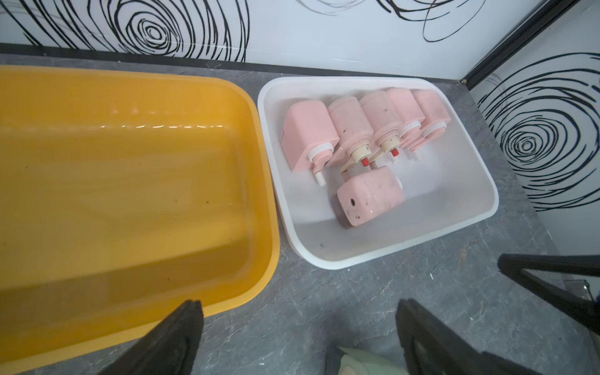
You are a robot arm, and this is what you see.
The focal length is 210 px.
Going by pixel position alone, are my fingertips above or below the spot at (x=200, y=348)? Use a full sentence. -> In the camera image, the fingertips are above the spot at (x=200, y=348).
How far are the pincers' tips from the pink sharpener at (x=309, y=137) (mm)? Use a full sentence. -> The gap from the gripper tips to the pink sharpener at (x=309, y=137) is around 200 mm.
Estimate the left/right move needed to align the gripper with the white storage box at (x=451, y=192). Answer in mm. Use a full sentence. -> The lateral offset of the white storage box from the gripper fingertips is 286 mm to the right.
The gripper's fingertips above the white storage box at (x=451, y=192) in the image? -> No.
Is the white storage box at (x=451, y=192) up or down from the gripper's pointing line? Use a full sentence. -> To aim directly at the white storage box at (x=451, y=192), the end effector must shift, in its own frame, down.
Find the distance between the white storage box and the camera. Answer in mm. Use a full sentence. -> In this image, the depth of the white storage box is roughly 391 mm.
